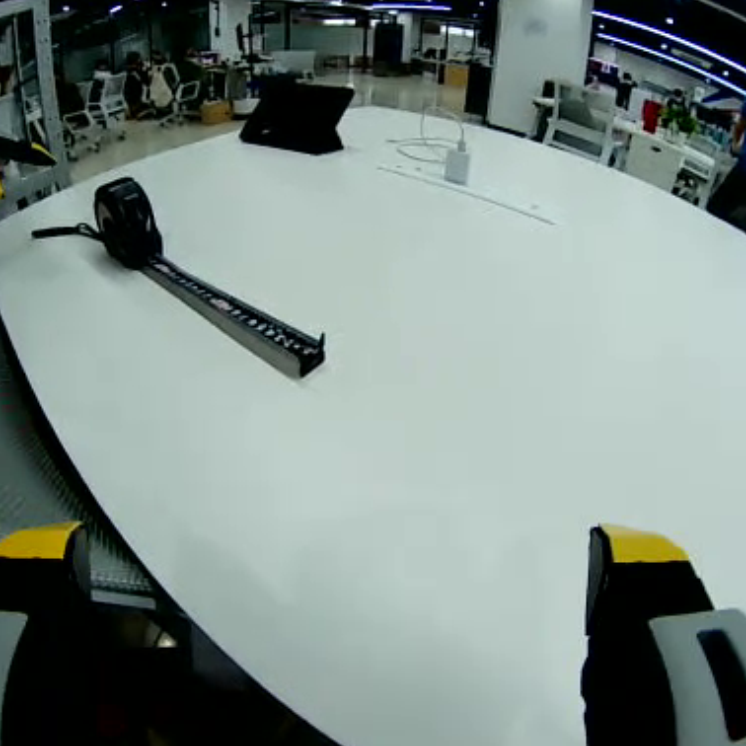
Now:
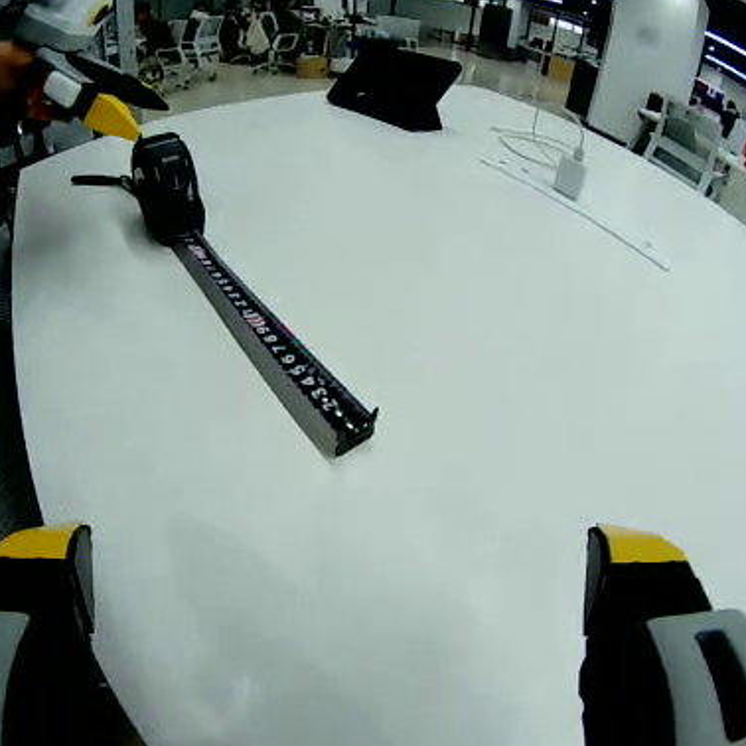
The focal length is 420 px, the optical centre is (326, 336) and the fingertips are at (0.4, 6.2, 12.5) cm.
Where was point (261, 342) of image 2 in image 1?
[231, 317]
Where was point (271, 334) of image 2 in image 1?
[236, 311]
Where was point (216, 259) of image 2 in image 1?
[178, 270]
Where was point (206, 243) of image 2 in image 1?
[167, 261]
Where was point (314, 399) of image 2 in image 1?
[278, 343]
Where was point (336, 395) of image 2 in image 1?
[292, 336]
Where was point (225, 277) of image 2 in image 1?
[189, 281]
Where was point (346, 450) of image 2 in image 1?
[308, 371]
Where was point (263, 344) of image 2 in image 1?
[233, 318]
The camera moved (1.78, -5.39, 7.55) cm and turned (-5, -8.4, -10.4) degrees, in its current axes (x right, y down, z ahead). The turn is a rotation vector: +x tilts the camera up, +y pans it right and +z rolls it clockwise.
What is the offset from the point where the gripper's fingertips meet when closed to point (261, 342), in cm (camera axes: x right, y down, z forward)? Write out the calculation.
In image 1: (231, 317)
Lens distortion: small
Without the rotation = (231, 317) rotated by (5, 8.4, 10.4) degrees = (301, 270)
Shift in y = 270 − 342 = -72 px
Pixels from centre = 270 − 336 = -66 px
Depth = (focal length × move down − pixels from centre × move ahead) ÷ shift = (420 × (-5.39) − (-66) × 7.55) ÷ (-72) = (-2263.8 − (-498.3)) ÷ (-72) = -1765.5 ÷ (-72) = 24.5 cm
Right of the camera = (x − centre x) × depth ÷ focal length = (261 − 326) × 24.5 ÷ 420 = -3.8 cm
Down from the camera = (y − centre y) × depth ÷ focal length = (342 − 336) × 24.5 ÷ 420 = 0.3 cm
Offset = (right, down, depth) − fingertips = (-3.8, 0.3, 24.5) − (0.4, 6.2, 12.5) = (-4.2, -5.9, 12.0) cm
Between the fingers? no
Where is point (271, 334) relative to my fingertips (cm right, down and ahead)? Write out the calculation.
In image 1: (236, 311)
Lens distortion: small
Without the rotation = (236, 311) rotated by (5, 8.4, 10.4) degrees = (307, 265)
Shift in y = 265 − 334 = -69 px
Pixels from centre = 265 − 336 = -71 px
Depth = (focal length × move down − pixels from centre × move ahead) ÷ shift = (420 × (-5.39) − (-71) × 7.55) ÷ (-69) = (-2263.8 − (-536.05)) ÷ (-69) = -1727.75 ÷ (-69) = 25.0 cm
Right of the camera = (x − centre x) × depth ÷ focal length = (271 − 326) × 25.0 ÷ 420 = -3.3 cm
Down from the camera = (y − centre y) × depth ÷ focal length = (334 − 336) × 25.0 ÷ 420 = -0.1 cm
Offset = (right, down, depth) − fingertips = (-3.3, -0.1, 25.0) − (0.4, 6.2, 12.5) = (-3.7, -6.3, 12.5) cm
Between the fingers? no
